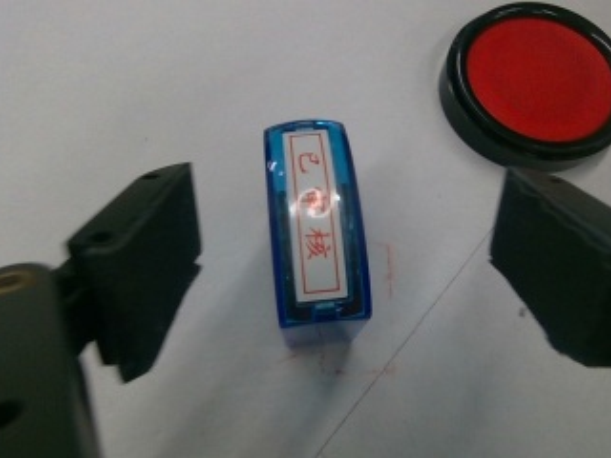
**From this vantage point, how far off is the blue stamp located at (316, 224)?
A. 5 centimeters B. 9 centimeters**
B.

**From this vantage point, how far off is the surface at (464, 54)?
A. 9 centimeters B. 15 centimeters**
B.

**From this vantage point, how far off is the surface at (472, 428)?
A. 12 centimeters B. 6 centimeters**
A.

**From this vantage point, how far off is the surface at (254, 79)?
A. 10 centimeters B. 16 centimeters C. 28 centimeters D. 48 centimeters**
B.

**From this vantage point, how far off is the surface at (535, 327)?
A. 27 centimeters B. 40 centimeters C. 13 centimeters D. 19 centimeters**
C.

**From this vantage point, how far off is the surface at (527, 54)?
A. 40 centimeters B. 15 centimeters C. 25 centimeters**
B.

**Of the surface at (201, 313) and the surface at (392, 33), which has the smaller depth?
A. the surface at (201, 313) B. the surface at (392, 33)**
A.

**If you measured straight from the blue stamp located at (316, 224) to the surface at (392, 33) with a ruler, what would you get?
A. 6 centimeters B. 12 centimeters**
B.

